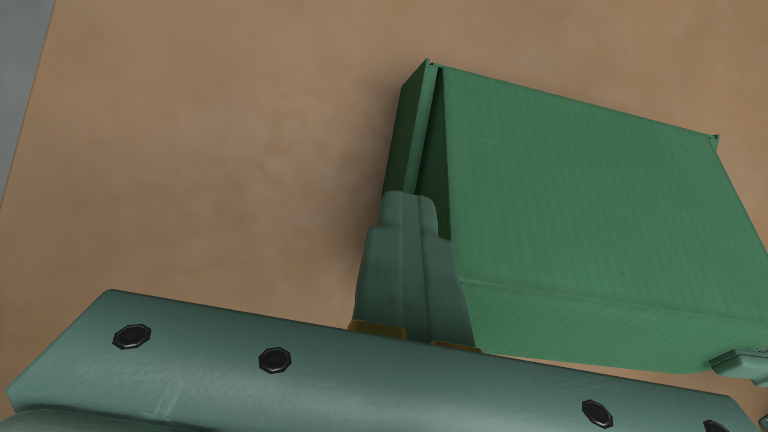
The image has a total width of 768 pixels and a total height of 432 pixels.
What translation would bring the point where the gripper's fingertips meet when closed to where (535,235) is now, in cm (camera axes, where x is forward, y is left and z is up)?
(5.9, -7.5, -1.1)

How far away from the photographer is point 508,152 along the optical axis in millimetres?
238

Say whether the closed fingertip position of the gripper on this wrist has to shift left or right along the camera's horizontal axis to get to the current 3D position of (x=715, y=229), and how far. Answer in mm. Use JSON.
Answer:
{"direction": "right", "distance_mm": 209}

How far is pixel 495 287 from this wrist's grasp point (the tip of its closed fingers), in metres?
0.07

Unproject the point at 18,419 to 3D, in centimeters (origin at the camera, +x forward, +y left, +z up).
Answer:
(4.4, 4.2, -2.3)

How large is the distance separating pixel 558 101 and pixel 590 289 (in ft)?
0.47

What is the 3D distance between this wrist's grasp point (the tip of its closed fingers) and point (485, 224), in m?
0.07

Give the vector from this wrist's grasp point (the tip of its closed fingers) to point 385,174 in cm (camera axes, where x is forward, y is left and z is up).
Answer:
(18.8, 0.7, 3.6)

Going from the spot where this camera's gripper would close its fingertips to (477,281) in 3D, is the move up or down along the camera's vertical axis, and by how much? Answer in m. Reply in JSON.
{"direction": "down", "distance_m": 0.032}

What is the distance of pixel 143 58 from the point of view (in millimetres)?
303

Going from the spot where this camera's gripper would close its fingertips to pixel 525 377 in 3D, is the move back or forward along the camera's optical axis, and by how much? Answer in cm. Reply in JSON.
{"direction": "back", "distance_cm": 8.9}

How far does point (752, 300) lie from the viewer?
0.23 meters

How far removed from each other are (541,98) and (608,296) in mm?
145

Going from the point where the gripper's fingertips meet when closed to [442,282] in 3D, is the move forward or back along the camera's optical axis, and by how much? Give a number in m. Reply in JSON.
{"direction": "back", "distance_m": 0.050}

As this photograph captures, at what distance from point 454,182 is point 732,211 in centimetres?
20.8

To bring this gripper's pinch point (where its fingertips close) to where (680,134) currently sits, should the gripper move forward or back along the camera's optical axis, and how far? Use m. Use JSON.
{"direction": "forward", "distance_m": 0.146}

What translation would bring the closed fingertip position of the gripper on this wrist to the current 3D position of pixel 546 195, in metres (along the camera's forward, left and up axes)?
(0.076, -0.088, 0.012)

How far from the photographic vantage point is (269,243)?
33.1 cm

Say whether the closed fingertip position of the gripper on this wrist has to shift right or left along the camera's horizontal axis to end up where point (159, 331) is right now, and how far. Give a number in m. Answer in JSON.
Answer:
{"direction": "left", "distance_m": 0.041}

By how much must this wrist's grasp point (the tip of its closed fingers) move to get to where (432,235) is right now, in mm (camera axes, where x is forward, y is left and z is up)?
(-31, -7, -6)
